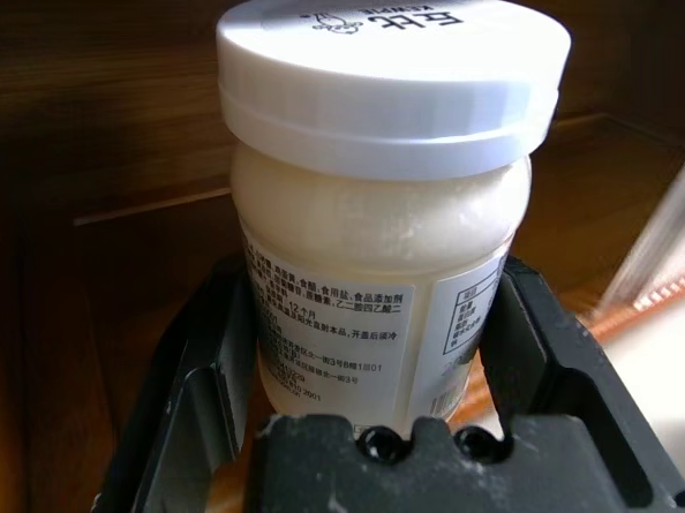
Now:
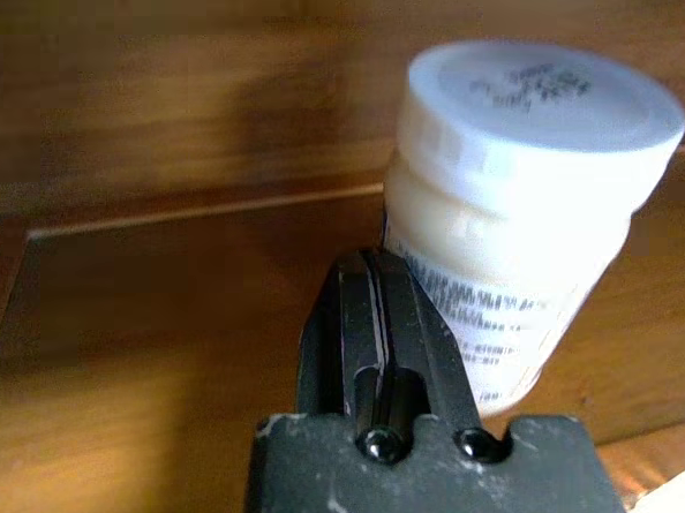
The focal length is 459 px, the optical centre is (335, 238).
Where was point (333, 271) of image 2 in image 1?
on the gripper
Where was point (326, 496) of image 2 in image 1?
on the gripper
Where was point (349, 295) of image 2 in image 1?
on the gripper
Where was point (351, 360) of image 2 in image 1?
on the gripper
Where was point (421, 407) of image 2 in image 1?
on the gripper
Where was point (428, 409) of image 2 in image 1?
on the gripper
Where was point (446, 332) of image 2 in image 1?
on the gripper
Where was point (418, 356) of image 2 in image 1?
on the gripper
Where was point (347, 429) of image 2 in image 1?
on the gripper
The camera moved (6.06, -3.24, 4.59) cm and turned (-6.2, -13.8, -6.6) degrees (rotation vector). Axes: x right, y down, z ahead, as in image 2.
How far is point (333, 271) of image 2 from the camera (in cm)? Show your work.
In image 1: it moves with the camera, so can't triangulate
Depth by eye ≈ 8.7 cm
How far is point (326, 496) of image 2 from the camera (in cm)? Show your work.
In image 1: it moves with the camera, so can't triangulate
Depth by eye ≈ 5.3 cm
